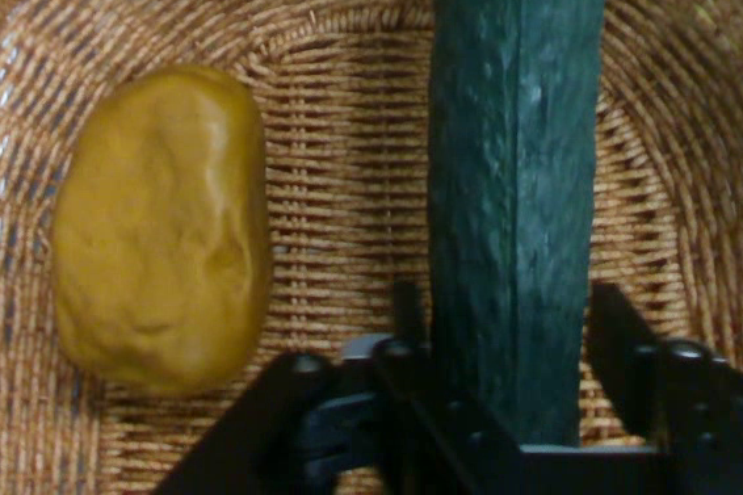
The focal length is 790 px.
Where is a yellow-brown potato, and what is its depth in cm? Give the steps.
Location: (162, 226)
Opposite edges: (161, 70), (161, 395)
Size in the image = 395 - 70 = 325 px
Actual size: about 8.7 cm
Depth = focal length * actual size / size in the image = 790 * 8.7 / 325 = 21.1 cm
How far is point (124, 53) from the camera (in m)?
0.257
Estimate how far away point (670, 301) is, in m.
0.228
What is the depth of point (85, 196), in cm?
20.9
